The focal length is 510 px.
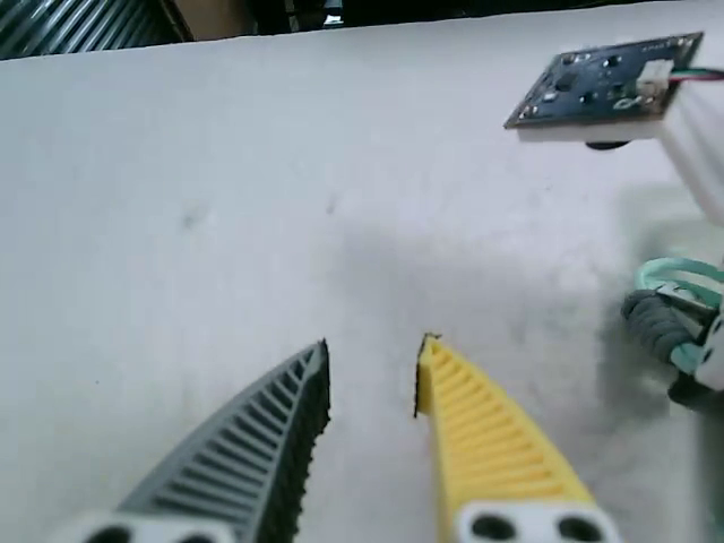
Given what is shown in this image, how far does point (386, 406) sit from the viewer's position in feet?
0.708

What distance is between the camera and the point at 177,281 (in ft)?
0.897

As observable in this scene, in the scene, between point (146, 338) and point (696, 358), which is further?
point (146, 338)

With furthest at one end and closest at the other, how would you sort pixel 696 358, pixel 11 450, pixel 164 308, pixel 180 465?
1. pixel 164 308
2. pixel 11 450
3. pixel 696 358
4. pixel 180 465

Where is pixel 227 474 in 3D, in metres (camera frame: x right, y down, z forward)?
(-0.023, 0.034, 0.088)

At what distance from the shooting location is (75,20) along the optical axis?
0.765 meters

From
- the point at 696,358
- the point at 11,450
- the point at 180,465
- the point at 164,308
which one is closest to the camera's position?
the point at 180,465

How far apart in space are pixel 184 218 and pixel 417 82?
7.51 inches

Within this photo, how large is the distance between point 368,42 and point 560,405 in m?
0.323

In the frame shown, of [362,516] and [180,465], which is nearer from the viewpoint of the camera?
[180,465]

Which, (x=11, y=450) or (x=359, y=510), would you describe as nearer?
(x=359, y=510)

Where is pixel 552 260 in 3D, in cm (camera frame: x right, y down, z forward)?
(9.4, -0.6, 25.5)

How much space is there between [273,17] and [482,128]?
4.296ft

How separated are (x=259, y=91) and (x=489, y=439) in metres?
0.348

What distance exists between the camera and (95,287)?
0.277 meters

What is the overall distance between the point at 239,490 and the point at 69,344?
211 mm

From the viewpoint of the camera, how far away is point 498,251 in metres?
0.262

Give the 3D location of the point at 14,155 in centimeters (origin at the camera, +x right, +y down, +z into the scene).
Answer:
(-25.0, -8.4, 36.5)

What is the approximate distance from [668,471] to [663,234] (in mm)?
122

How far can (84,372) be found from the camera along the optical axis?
243 mm

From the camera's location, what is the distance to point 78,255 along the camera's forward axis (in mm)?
294

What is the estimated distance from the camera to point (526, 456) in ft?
0.300

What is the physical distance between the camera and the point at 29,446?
22.2 centimetres
